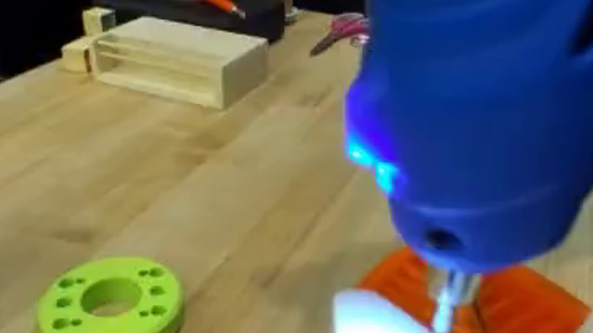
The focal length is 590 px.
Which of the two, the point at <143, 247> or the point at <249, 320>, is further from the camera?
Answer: The point at <143, 247>.
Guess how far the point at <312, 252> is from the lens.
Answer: Approximately 0.455 m.
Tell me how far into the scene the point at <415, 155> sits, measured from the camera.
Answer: Approximately 0.120 m.
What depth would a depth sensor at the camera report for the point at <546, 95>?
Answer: Approximately 0.104 m.
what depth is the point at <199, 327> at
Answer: Approximately 0.382 m.
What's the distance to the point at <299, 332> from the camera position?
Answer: Approximately 0.381 m.
